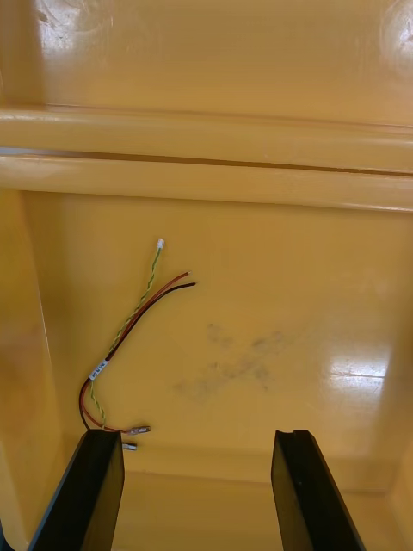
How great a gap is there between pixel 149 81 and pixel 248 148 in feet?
0.287

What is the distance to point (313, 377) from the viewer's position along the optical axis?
261 mm

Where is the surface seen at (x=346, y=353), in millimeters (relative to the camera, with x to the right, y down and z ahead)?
(109, 58, 251)

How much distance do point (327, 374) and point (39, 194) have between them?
0.242 m

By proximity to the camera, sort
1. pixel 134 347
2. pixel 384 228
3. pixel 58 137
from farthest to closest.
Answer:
pixel 134 347 > pixel 384 228 > pixel 58 137

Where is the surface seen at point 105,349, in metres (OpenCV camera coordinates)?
(-0.072, 0.057, 0.260)

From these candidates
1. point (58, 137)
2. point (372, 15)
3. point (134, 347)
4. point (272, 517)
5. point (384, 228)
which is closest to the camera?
point (58, 137)

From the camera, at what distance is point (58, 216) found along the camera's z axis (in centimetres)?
22.0

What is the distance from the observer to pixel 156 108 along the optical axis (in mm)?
192

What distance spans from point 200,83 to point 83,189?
9.3 centimetres

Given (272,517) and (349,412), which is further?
(272,517)

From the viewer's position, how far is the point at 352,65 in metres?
0.179

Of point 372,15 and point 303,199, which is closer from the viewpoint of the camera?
point 303,199

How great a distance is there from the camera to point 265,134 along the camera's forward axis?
137 mm

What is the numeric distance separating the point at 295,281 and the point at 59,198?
163 mm

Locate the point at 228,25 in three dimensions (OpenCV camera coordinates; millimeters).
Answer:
(15, -130, 174)

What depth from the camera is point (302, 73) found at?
18.1 cm

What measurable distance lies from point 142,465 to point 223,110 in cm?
30.0

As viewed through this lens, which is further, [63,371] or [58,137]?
[63,371]

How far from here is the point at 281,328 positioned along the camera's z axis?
0.804ft

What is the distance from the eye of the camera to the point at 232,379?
0.265 meters

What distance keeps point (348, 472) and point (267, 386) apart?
12.5cm

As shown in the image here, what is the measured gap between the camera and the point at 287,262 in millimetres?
225
